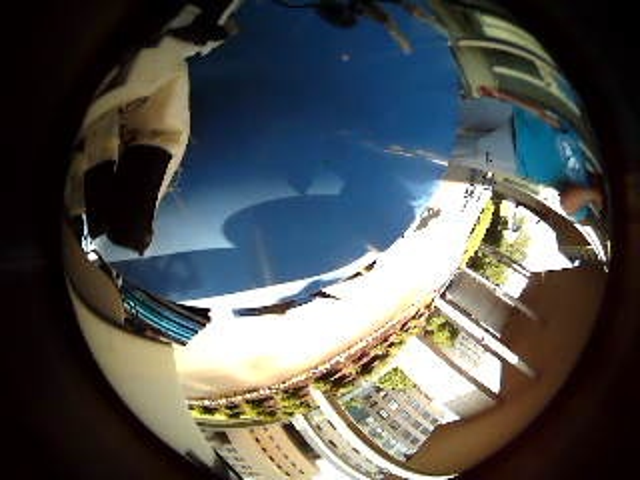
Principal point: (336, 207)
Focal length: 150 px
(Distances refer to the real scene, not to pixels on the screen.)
**The spot at pixel [405, 299] from the spot at pixel [343, 153], distance?**
Approx. 4580 mm

**Camera-to-spot at pixel [301, 85] range?**
Approx. 147 mm

**I'd like to know which is nearer the camera: the spot at pixel [239, 137] or the spot at pixel [325, 323].**
The spot at pixel [239, 137]

**How far is the spot at pixel [301, 85] located from the spot at pixel [325, 323]?**
Approx. 2730 mm

